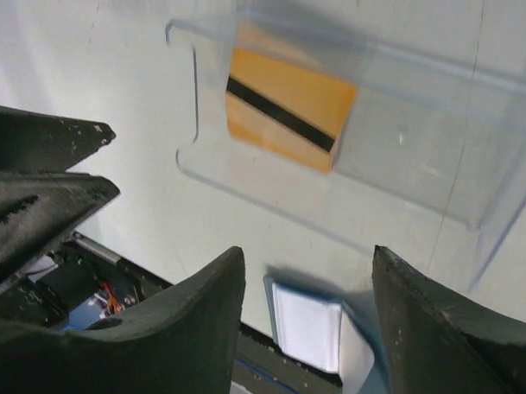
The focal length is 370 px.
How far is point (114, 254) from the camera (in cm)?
50.9
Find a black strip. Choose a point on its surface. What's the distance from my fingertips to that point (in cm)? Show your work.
Where the fingertips would meet: pixel (308, 251), depth ~ 14.9 cm
Black strip: pixel (238, 90), depth ~ 25.0 cm
Forward = object depth - fingertip depth = 25.0 - 14.9 = 10.1 cm
Right of the fingertips ~ -4.7 cm
Down from the fingertips ~ -9.7 cm
Straight-line distance = sqrt(forward**2 + right**2 + down**2) = sqrt(10.1**2 + (-4.7)**2 + (-9.7)**2) = 14.8 cm
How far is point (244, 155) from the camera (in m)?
0.301
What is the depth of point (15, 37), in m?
0.367
